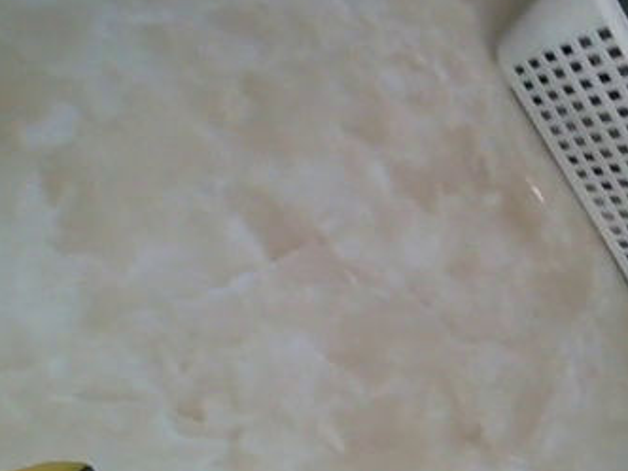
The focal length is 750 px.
From this vantage point, how far off is the spot at x=445, y=46? Report lengths in cm.
Answer:
approximately 42.2 centimetres
the depth at the spot at x=70, y=53? Report lengths in cm.
Answer:
approximately 30.2 centimetres
Tell me how much more distant the spot at x=324, y=82 is than the spot at x=14, y=91. Report lengths in cm.
Answer:
approximately 8.1 centimetres
